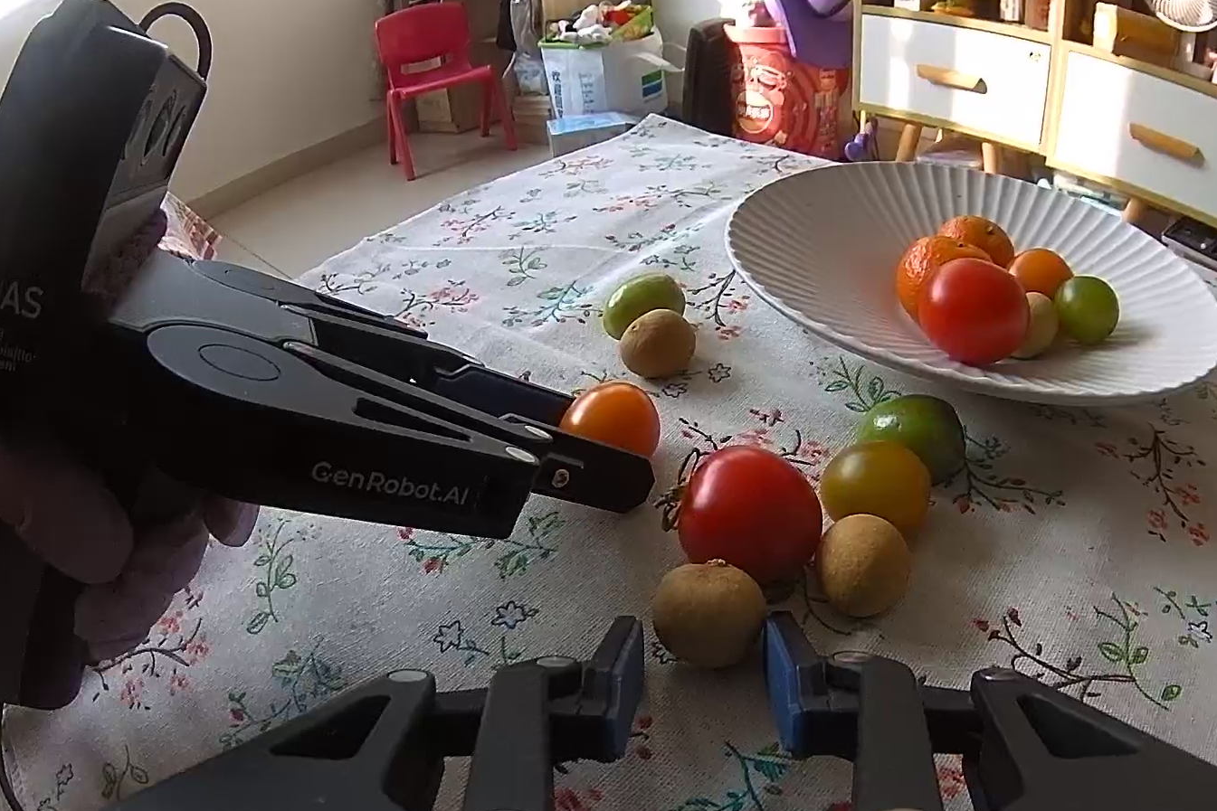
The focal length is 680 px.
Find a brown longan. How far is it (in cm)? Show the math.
Pixel: (709, 614)
Edges: (687, 663), (729, 563)
Apparent span = sqrt((729 - 687)^2 + (663 - 563)^2) = 108 px
True span: about 2.5 cm
Distance from the camera = focal length * true span / apparent span = 680 * 2.5 / 108 = 15.7 cm
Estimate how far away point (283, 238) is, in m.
1.384
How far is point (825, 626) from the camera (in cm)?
16.6
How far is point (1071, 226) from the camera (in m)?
0.279
